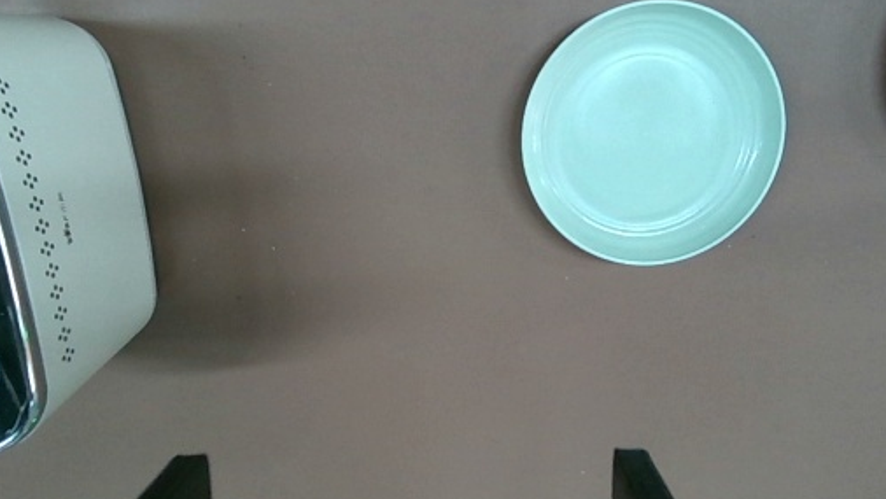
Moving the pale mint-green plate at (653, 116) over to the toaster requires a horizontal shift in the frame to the left.
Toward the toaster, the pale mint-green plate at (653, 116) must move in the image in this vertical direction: down.
